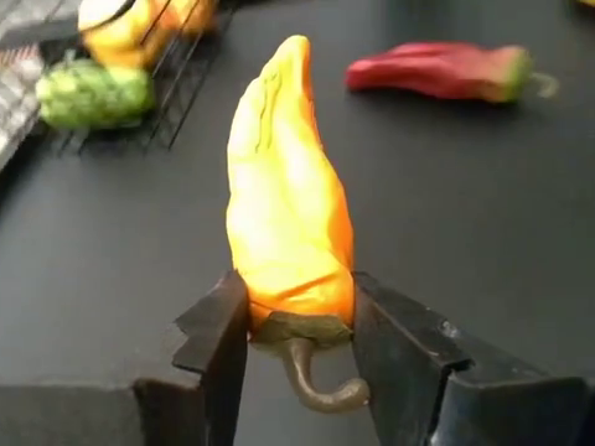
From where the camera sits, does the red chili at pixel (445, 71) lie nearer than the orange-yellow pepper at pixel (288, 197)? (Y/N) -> N
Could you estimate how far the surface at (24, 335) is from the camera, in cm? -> It's roughly 25.3 cm from the lens.
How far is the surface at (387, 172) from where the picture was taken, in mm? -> Somewhere near 274 mm.
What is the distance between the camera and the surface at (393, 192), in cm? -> Around 26.2 cm.
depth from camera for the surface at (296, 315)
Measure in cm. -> Maybe 9.4 cm.
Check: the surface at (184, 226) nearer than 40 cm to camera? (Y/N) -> Y
